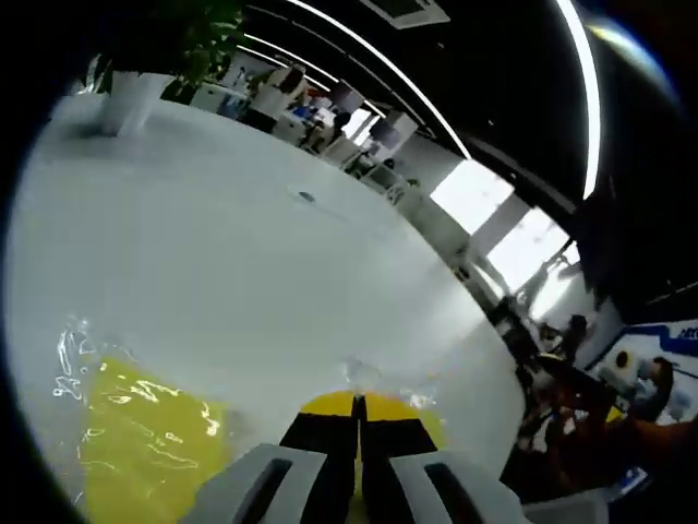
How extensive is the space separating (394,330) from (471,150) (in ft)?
18.529

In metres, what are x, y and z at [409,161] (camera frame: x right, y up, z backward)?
(1.304, 3.322, -5.464)

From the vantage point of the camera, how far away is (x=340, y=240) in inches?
15.82

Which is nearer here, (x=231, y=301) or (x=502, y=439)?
(x=231, y=301)

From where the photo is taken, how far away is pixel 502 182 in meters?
4.036

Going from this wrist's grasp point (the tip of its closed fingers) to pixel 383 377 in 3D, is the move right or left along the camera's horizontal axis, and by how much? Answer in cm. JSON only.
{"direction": "right", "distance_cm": 2.6}

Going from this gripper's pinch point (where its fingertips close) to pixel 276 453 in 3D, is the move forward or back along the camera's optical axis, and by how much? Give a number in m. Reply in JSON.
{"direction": "back", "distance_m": 0.073}

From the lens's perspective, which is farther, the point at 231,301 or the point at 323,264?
the point at 323,264

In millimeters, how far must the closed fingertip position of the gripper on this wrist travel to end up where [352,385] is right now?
79

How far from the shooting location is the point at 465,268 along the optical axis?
2.188m

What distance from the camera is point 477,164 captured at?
4.410 m

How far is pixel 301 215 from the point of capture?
1.228ft

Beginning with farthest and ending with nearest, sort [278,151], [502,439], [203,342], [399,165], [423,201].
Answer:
1. [399,165]
2. [423,201]
3. [278,151]
4. [502,439]
5. [203,342]

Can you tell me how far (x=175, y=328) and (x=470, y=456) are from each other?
0.333 metres

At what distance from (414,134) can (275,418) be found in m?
7.024

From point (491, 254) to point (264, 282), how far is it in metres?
4.822

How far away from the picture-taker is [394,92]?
4.005 m

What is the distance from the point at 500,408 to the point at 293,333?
409mm

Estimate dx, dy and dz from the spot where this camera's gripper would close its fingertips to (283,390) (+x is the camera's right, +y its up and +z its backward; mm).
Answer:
(-54, -26, -25)

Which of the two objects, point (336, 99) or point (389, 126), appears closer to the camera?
point (336, 99)

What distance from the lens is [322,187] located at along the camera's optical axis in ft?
1.923

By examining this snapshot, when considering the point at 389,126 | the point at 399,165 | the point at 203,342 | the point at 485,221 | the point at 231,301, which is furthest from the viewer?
the point at 399,165

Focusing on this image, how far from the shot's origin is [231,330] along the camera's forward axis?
0.154 meters

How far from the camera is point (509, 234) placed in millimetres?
3916

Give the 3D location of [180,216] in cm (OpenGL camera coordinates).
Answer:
(-19.4, 7.4, -18.5)

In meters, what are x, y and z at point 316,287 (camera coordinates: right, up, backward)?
(-0.051, -0.003, -0.263)

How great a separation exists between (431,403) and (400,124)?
6.493 meters
